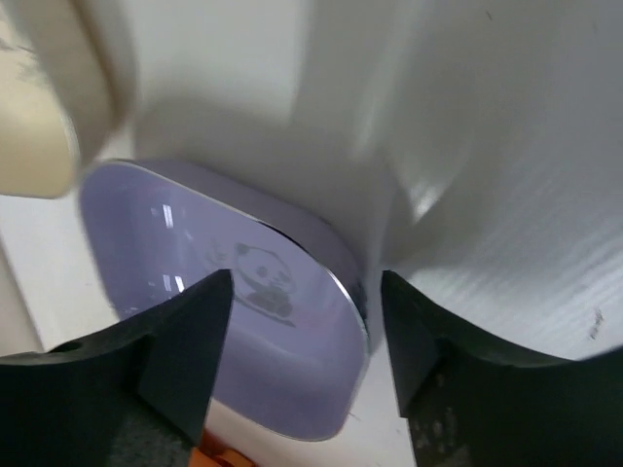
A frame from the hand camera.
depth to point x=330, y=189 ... 14.4 cm
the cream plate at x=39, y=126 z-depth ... 19.7 cm
